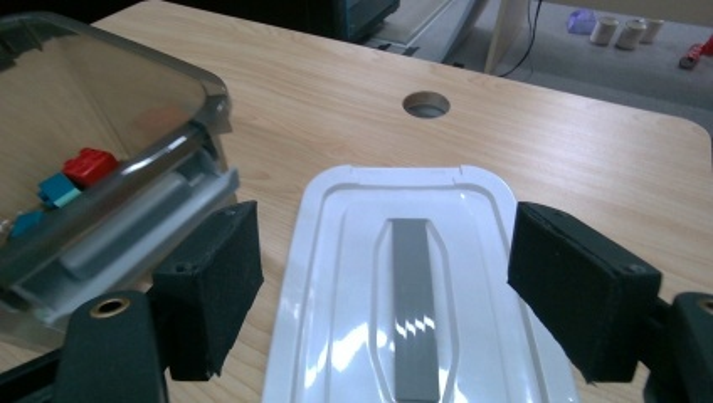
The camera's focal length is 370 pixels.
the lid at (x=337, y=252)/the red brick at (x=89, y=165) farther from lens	The red brick
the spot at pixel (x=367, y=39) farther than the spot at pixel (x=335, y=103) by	144.5 cm
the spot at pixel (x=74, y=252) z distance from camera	14.2 cm
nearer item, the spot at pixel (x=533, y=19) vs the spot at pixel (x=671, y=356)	The spot at pixel (x=671, y=356)
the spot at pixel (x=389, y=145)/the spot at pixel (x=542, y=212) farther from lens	The spot at pixel (x=389, y=145)
